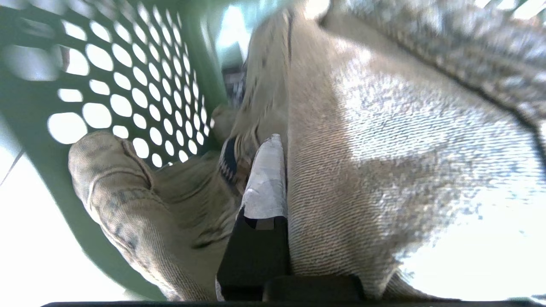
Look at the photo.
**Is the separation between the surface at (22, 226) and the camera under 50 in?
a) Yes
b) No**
a) Yes

